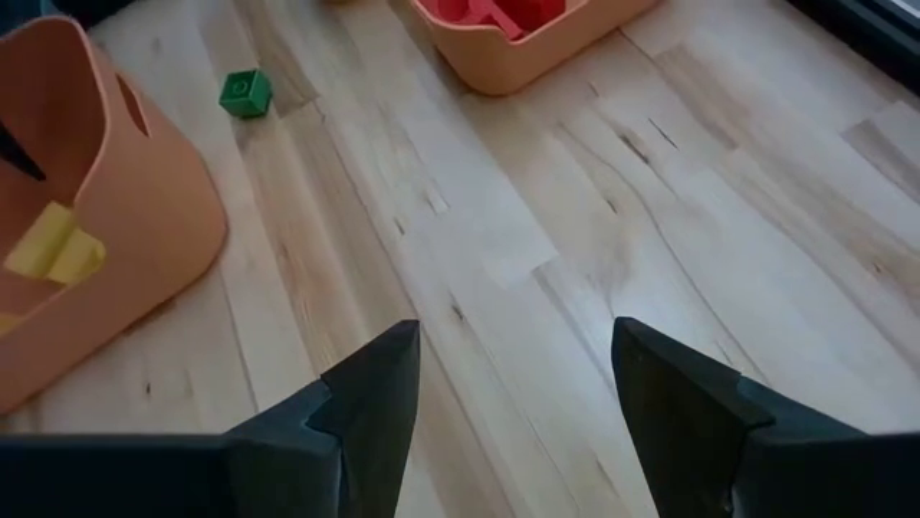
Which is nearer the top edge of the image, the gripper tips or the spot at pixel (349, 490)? The gripper tips are closer to the top edge than the spot at pixel (349, 490).
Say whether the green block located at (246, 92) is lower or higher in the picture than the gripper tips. The green block located at (246, 92) is higher in the picture.
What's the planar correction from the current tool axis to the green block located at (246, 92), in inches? The in-plane displacement from the gripper axis to the green block located at (246, 92) amounts to 7.8 inches to the left and 2.1 inches up.
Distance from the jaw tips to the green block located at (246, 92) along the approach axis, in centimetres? The green block located at (246, 92) is 32.1 centimetres ahead.
